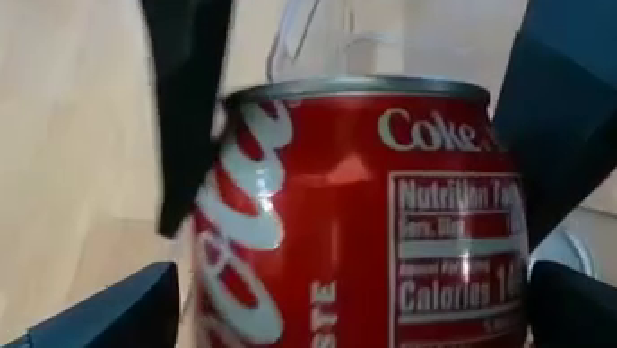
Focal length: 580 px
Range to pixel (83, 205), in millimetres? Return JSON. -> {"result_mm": 338}
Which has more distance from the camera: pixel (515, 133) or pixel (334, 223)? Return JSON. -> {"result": "pixel (515, 133)"}
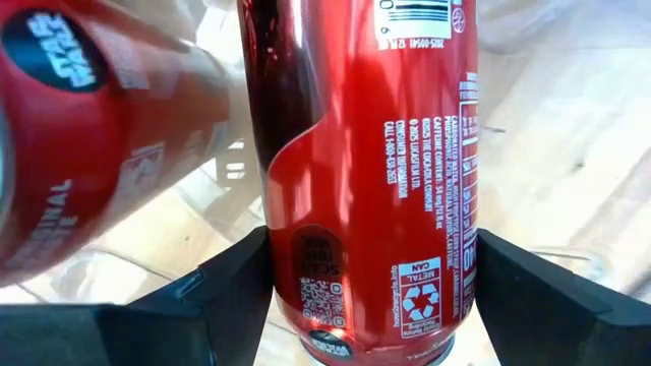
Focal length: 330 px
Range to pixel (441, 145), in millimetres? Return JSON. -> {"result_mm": 76}
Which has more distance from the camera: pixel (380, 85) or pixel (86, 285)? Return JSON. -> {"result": "pixel (86, 285)"}
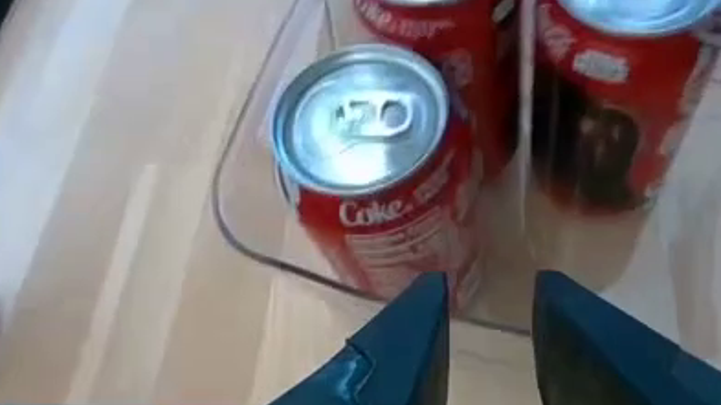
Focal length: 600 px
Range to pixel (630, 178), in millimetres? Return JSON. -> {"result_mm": 230}
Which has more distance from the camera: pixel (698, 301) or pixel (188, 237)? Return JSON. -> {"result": "pixel (188, 237)"}
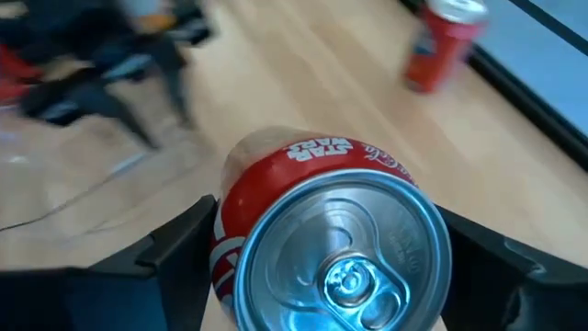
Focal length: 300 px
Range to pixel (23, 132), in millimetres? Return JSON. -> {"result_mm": 462}
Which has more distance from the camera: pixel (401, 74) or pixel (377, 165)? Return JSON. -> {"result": "pixel (401, 74)"}
